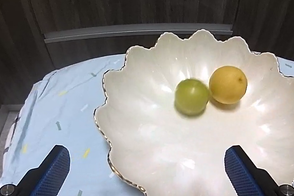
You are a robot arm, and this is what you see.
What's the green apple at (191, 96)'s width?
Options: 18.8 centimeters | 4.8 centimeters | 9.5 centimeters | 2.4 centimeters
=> 4.8 centimeters
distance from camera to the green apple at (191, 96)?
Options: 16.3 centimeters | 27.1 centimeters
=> 27.1 centimeters
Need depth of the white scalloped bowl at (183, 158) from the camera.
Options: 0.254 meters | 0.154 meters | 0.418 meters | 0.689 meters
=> 0.254 meters
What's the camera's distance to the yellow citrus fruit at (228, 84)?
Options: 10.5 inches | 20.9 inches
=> 10.5 inches
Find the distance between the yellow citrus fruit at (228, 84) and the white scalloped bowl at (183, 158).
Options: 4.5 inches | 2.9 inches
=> 4.5 inches
